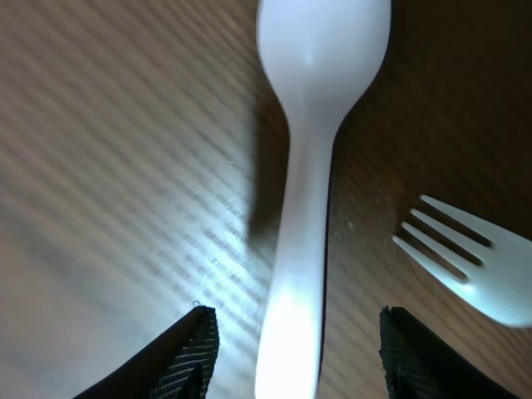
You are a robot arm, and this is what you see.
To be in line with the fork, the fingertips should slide 0.07m to the right.
